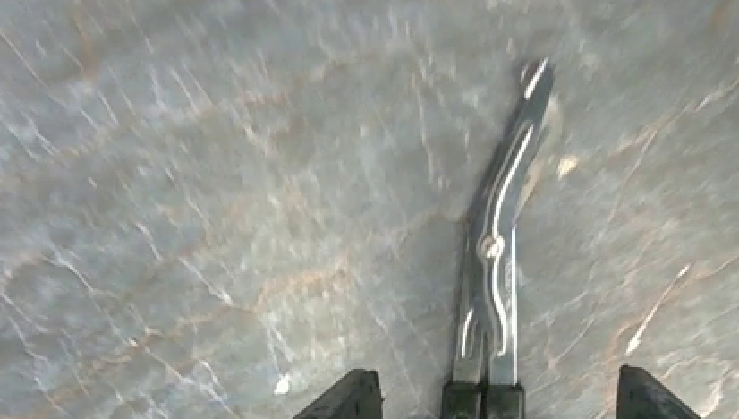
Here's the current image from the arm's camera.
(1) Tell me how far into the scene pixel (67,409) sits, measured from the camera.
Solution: 9.9 in
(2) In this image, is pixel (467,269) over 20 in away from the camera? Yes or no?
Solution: no
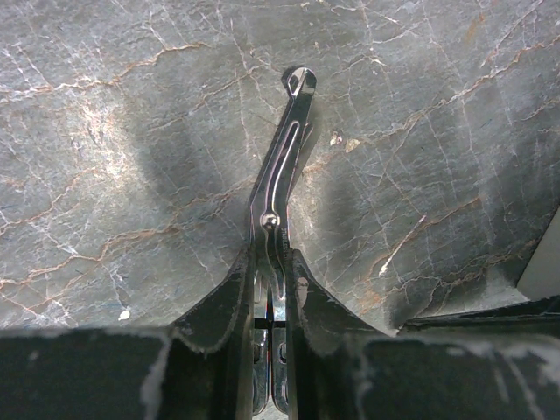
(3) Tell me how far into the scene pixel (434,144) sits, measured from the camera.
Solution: 6.1 in
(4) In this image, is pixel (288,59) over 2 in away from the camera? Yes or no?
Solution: yes
